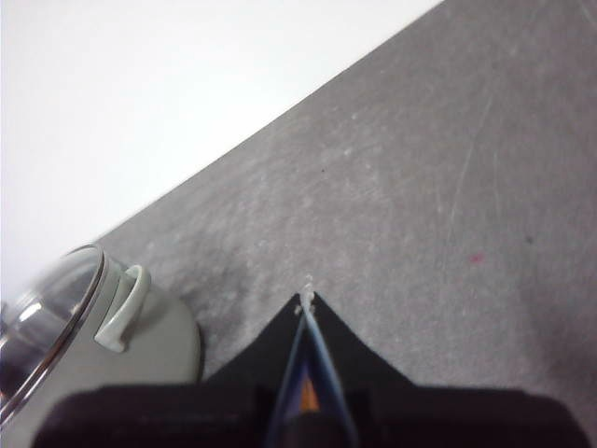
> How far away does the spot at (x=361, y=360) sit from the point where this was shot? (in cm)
8.8 cm
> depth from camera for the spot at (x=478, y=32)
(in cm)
52.8 cm
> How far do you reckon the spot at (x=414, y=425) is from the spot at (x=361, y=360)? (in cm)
3.6 cm
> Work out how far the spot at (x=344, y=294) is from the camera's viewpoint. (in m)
0.362 m
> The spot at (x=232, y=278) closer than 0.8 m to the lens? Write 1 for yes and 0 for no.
1
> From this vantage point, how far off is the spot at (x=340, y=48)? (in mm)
721 mm
